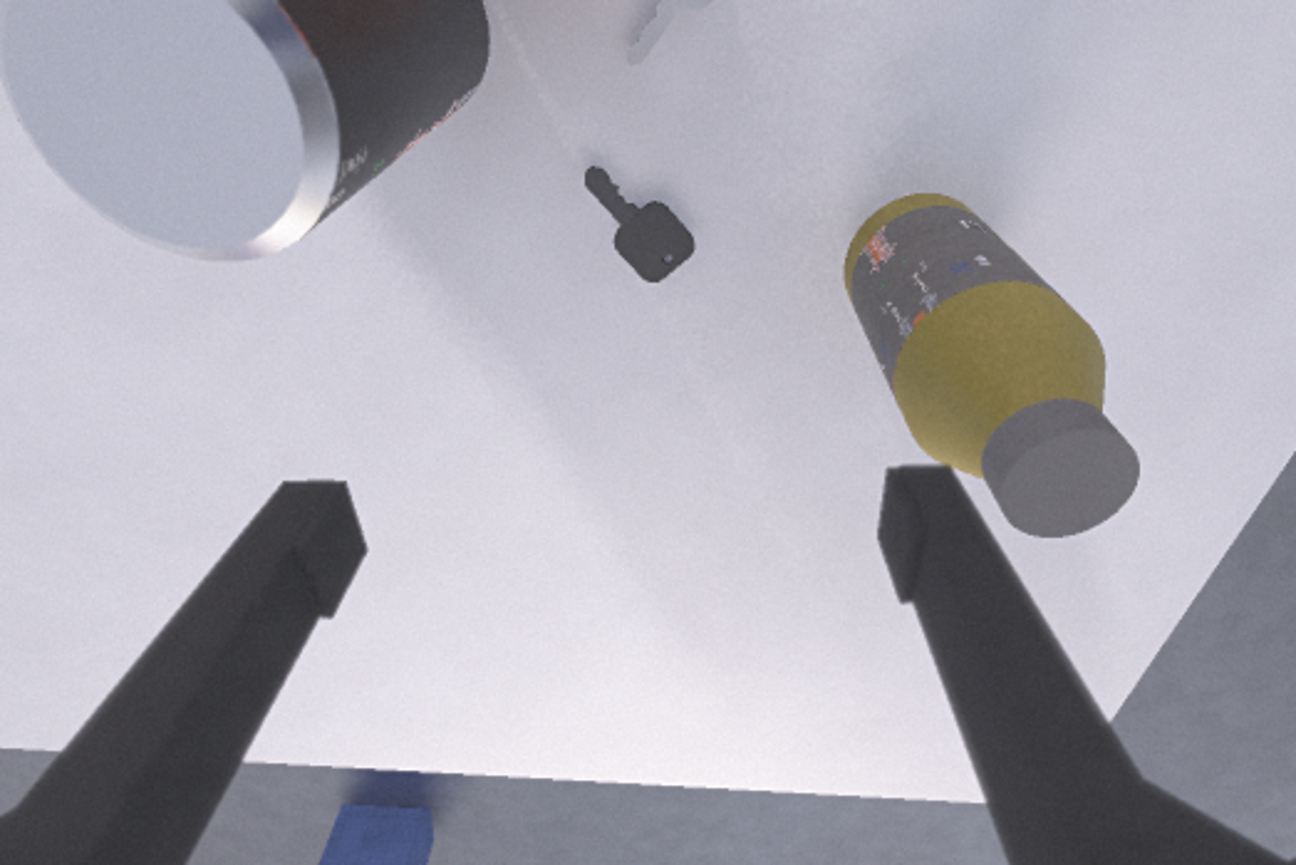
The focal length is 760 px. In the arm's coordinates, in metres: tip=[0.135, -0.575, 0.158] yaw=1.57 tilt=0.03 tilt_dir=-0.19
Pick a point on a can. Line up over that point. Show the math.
Can: pixel (231, 105)
Where the gripper would land: (655, 172)
Error right in the picture: about -0.063 m
Error up in the picture: about 0.046 m
Picture right, in the arm's axes = (cos(yaw), sin(yaw)) = (cos(1.57), sin(1.57)) = (0.001, 1.000)
Picture up, in the arm's axes = (-sin(yaw), cos(yaw)) = (-1.000, 0.001)
Move = error right * picture right + error up * picture up = -0.063 * (0.001, 1.000) + 0.046 * (-1.000, 0.001) = (-0.046, -0.063) m
Target = tip + move = (0.135, -0.575) + (-0.046, -0.063) = (0.089, -0.638) m
Distance to move = sqrt((-0.046)^2 + (-0.063)^2) = 0.078 m
Lined up before the move (within 0.02 m)? 0.078 >= 0.02, so no
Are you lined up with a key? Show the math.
Key: pixel (643, 229)
Where the gripper would land: (655, 172)
Error right in the picture: about -0.005 m
Error up in the picture: about -0.019 m
Picture right, in the arm's axes = (cos(yaw), sin(yaw)) = (cos(1.57), sin(1.57)) = (0.001, 1.000)
Picture up, in the arm's axes = (-sin(yaw), cos(yaw)) = (-1.000, 0.001)
Move = error right * picture right + error up * picture up = -0.005 * (0.001, 1.000) + (-0.019) * (-1.000, 0.001) = (0.019, -0.005) m
Target = tip + move = (0.135, -0.575) + (0.019, -0.005) = (0.154, -0.580) m
Distance to move = sqrt(0.019^2 + (-0.005)^2) = 0.01965 m
Lined up (within 0.02 m)? 0.01965 < 0.02, so yes
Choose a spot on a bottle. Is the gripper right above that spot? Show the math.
Bottle: pixel (989, 365)
Where the gripper would land: (655, 172)
Error right in the picture: about 0.082 m
Error up in the picture: about -0.020 m
Picture right, in the arm's axes = (cos(yaw), sin(yaw)) = (cos(1.57), sin(1.57)) = (0.001, 1.000)
Picture up, in the arm's axes = (-sin(yaw), cos(yaw)) = (-1.000, 0.001)
Move = error right * picture right + error up * picture up = 0.082 * (0.001, 1.000) + (-0.020) * (-1.000, 0.001) = (0.020, 0.082) m
Target = tip + move = (0.135, -0.575) + (0.020, 0.082) = (0.155, -0.493) m
Distance to move = sqrt(0.020^2 + 0.082^2) = 0.084 m
Lined up (within 0.02 m)? 0.084 >= 0.02, so no
